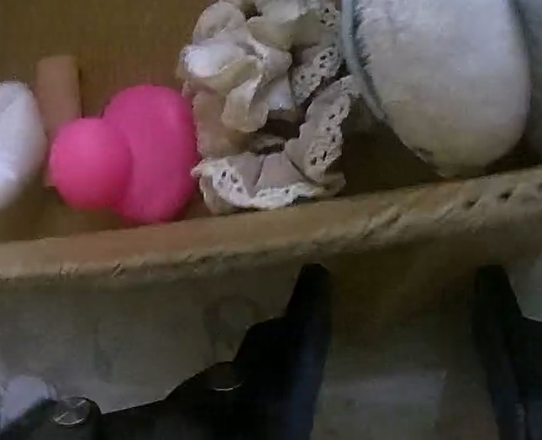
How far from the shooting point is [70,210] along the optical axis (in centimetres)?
19.7

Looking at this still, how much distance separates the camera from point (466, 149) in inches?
2.88

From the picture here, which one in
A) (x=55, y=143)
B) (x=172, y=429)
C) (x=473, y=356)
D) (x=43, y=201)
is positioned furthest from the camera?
(x=43, y=201)

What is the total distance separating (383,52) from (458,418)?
0.084 m

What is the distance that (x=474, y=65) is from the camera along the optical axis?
6.5cm

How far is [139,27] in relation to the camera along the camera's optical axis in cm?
18.2

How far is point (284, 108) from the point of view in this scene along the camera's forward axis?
4.82 inches

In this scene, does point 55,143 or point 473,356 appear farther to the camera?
point 55,143

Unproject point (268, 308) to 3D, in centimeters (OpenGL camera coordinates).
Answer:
(-0.1, -2.5, -14.4)

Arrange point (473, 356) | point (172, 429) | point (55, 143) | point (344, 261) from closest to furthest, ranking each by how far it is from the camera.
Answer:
point (172, 429) < point (473, 356) < point (344, 261) < point (55, 143)

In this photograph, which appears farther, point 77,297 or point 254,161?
point 77,297

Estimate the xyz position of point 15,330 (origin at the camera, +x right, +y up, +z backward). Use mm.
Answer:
(-105, -46, -188)

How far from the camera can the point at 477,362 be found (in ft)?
0.356

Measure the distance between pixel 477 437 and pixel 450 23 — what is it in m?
0.089

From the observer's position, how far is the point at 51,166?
0.154m

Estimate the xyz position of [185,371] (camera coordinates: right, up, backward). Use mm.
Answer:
(-27, -46, -151)

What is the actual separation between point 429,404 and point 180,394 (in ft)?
0.195

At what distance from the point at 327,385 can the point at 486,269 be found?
0.164ft

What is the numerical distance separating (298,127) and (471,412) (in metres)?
0.080

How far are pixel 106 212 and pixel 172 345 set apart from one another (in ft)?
0.180

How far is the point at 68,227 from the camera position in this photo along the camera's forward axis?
0.197m

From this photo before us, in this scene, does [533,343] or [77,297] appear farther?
[77,297]

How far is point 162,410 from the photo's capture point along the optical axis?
0.271ft
